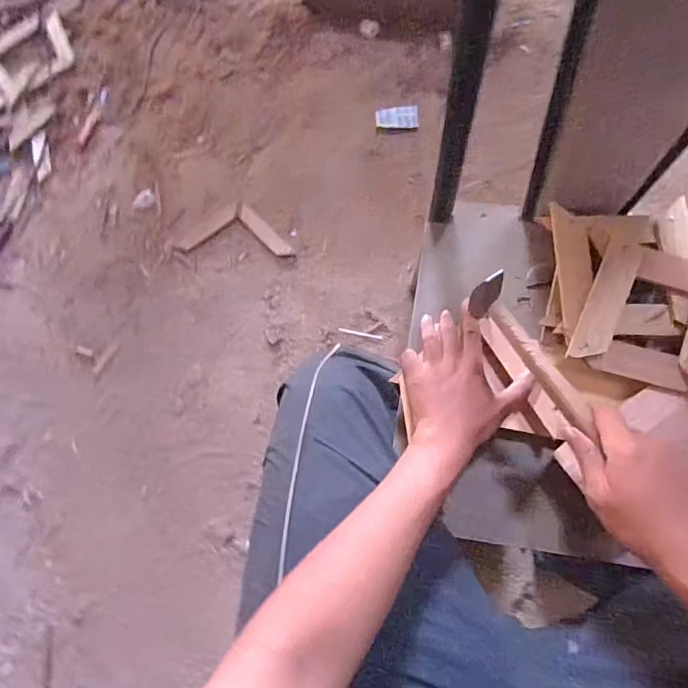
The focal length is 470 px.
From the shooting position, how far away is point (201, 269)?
111.3 centimetres

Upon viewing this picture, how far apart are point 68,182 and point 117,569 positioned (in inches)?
36.38

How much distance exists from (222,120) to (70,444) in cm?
85.4

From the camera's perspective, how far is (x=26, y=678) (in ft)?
3.197

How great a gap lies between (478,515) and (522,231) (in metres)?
0.361

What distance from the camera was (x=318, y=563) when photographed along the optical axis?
37.6cm

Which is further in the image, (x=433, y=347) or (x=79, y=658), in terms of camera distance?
(x=79, y=658)

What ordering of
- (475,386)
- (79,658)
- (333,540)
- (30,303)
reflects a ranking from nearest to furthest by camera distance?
(333,540)
(475,386)
(79,658)
(30,303)

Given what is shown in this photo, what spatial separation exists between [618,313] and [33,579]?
1.230 metres

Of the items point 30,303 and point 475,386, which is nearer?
point 475,386

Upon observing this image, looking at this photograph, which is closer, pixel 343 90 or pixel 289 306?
pixel 289 306

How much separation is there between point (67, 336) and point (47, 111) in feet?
1.969

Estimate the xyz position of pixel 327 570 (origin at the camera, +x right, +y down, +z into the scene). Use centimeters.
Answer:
(-1.3, 18.0, 37.1)

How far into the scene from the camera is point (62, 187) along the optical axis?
3.806ft

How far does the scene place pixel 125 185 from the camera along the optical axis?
1.153m

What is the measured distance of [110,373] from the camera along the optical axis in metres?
1.092

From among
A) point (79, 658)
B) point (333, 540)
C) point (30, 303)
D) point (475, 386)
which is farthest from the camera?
point (30, 303)

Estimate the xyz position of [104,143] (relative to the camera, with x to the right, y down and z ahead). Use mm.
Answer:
(-602, -504, 1174)

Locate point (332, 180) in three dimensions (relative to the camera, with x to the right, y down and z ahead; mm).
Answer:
(-29, -403, 1150)

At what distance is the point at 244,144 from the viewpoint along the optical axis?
116.0 centimetres

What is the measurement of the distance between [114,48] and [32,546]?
1.232 meters

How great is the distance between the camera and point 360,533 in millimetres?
398

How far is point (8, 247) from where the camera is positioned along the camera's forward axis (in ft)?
3.809
